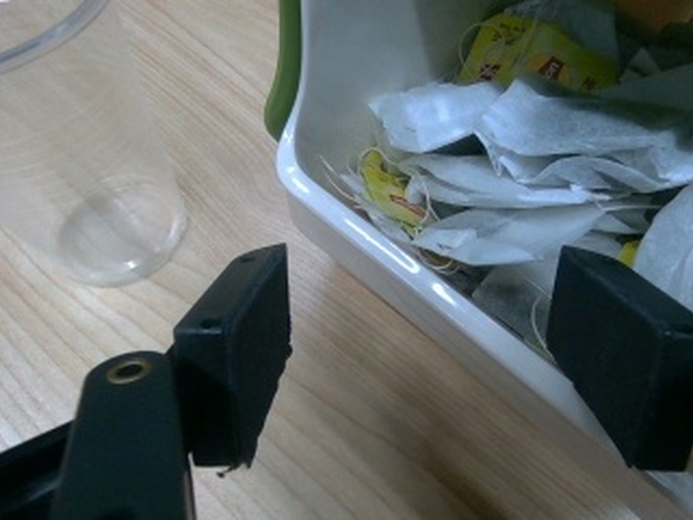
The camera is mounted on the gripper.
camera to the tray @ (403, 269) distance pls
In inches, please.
4.0 inches
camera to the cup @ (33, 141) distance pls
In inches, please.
4.3 inches
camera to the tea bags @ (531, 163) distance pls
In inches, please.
4.5 inches
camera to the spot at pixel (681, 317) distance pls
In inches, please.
2.5 inches
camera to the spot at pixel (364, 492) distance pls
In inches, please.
5.3 inches
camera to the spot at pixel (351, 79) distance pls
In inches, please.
4.9 inches
